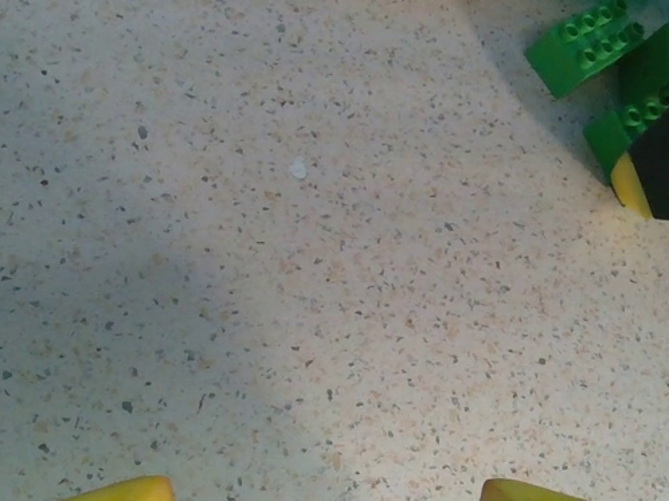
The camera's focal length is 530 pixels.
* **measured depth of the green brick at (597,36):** 27.7 centimeters
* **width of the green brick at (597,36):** 3.1 centimeters
